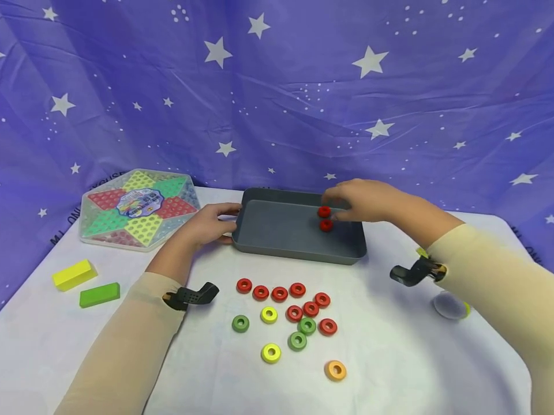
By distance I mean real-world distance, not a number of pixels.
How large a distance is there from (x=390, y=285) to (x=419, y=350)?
0.391 feet

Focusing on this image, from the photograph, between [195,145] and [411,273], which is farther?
[195,145]

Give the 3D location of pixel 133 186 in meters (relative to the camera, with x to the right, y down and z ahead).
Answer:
(-0.360, -0.060, 0.640)

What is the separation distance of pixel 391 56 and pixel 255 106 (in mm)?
227

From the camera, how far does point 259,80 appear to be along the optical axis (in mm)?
433

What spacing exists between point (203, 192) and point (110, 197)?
8.57 inches

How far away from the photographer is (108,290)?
1.454 ft

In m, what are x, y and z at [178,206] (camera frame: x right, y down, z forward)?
(-0.229, -0.003, 0.602)

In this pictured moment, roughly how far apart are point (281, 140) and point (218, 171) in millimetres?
191

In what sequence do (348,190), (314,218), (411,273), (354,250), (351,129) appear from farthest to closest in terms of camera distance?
(314,218) > (354,250) > (351,129) > (348,190) > (411,273)

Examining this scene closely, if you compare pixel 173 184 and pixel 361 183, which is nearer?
pixel 361 183

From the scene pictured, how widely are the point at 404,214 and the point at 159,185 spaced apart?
1.860ft

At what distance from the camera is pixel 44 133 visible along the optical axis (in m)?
0.458

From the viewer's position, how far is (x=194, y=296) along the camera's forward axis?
1.316 feet

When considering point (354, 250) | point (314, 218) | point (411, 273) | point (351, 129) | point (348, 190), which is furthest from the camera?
point (314, 218)

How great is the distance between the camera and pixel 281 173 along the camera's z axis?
0.628 m

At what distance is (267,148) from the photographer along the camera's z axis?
1.840 feet

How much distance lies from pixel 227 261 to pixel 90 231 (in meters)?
0.303

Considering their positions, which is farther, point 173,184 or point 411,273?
point 173,184

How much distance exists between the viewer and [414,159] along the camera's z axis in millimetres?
551

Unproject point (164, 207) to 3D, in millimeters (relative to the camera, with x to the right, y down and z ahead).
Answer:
(-262, -1, 600)

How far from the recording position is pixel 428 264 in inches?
14.85

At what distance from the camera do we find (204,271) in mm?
499
